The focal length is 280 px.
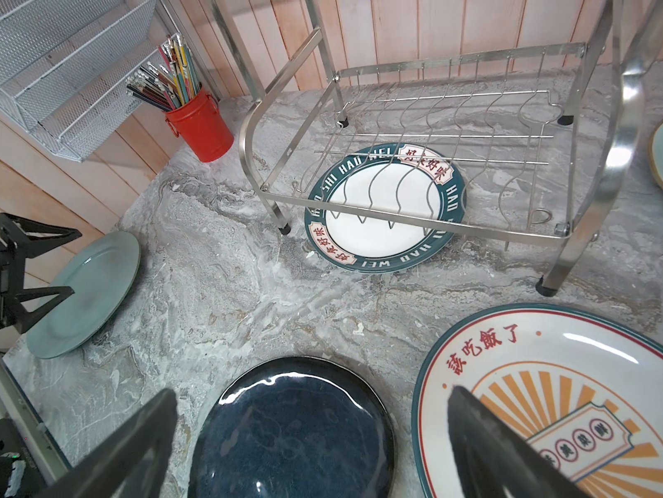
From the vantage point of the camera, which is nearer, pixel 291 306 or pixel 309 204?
pixel 309 204

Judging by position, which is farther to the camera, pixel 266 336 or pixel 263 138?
pixel 263 138

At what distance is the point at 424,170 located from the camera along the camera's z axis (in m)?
0.38

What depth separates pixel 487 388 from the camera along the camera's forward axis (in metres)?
0.24

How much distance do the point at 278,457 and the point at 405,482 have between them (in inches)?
4.33

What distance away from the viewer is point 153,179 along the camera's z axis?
0.62 metres

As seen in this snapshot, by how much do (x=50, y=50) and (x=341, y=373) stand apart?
0.67 metres

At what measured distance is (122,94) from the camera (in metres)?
0.49

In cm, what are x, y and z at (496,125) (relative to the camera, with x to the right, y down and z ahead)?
(22.8, -16.1, 40.4)

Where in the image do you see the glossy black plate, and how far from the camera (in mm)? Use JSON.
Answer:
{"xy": [294, 430], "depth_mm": 258}

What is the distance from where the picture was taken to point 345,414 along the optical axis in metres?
0.25

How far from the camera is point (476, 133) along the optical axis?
0.41m

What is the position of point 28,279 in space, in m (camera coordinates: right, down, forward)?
(-0.603, 0.056, 0.507)

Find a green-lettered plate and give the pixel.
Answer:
[384, 206]

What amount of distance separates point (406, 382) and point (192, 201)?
47.5 cm

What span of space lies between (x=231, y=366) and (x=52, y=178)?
0.55 metres

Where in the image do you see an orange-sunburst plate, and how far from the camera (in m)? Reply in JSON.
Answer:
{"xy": [578, 388], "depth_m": 0.230}

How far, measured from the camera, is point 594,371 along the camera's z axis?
231mm

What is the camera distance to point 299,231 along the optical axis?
404 mm

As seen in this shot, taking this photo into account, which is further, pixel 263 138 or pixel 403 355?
pixel 263 138
